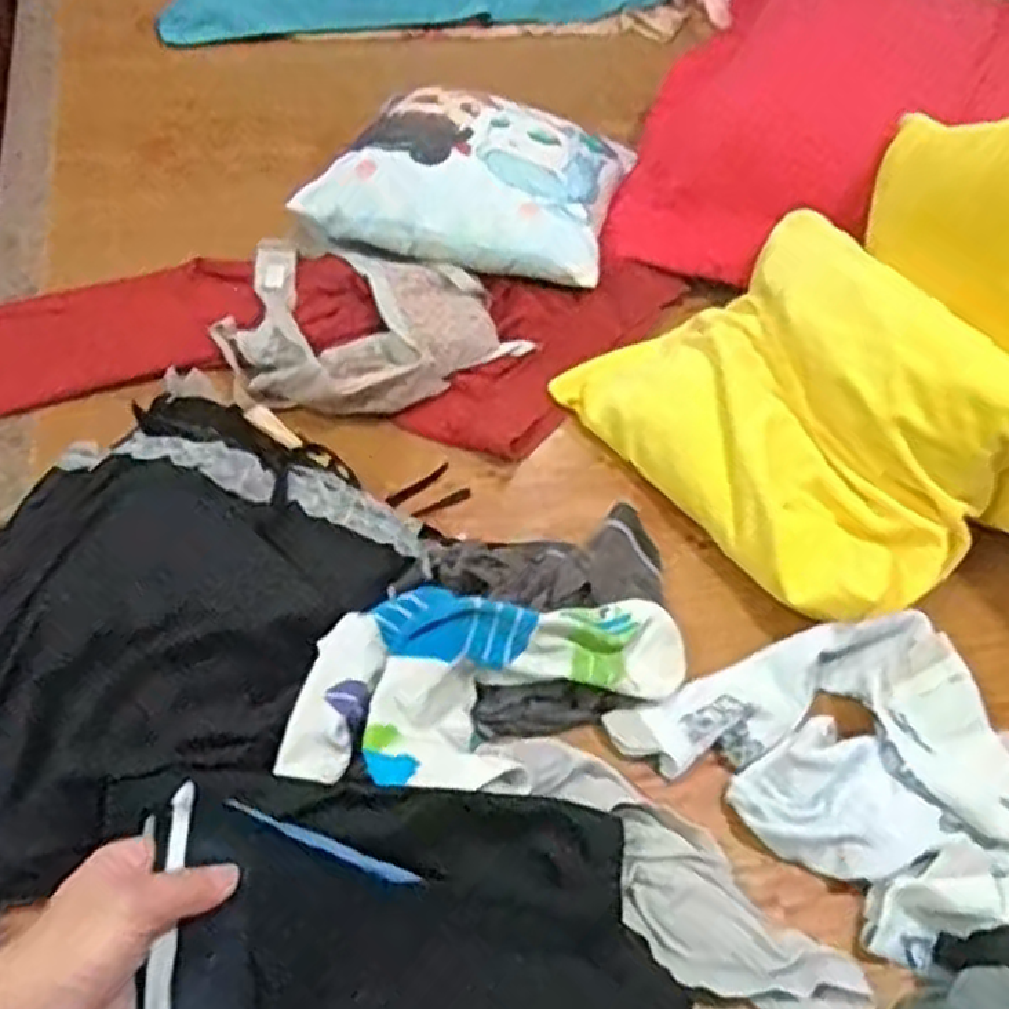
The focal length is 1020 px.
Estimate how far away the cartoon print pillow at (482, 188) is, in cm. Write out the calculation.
Opposite edges: (286, 201), (600, 263)
Physical size ≈ 33.4 cm
Apparent size = √((600 - 286)² + (263 - 201)²) = 320 px
Depth = focal length × physical size / apparent size = 1020 × 33.4 / 320 = 106.5 cm
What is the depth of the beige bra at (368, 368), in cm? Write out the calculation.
Opposite edges: (259, 302), (536, 345)
Physical size ≈ 26.4 cm
Apparent size = √((536 - 259)² + (345 - 302)²) = 280 px
Depth = focal length × physical size / apparent size = 1020 × 26.4 / 280 = 96.2 cm
